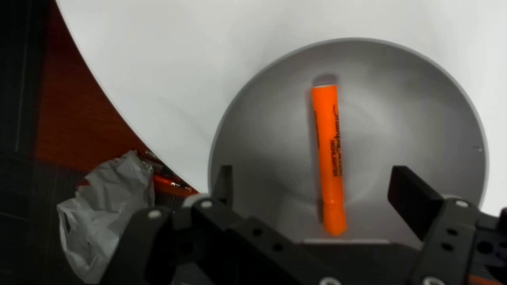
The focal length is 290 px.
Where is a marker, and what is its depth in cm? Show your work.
Position in the image: (329, 154)
Endpoints: (318, 161), (341, 159)
Size in the image = √((341 - 318)² + (161 - 159)²) = 23 px
Real size ≈ 1.5 cm
Depth = focal length × real size / size in the image = 290 × 1.5 / 23 = 18.9 cm
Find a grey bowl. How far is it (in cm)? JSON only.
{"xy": [428, 127], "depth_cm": 20.3}
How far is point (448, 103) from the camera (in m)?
0.178
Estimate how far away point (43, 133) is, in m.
1.026
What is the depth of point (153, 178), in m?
1.061
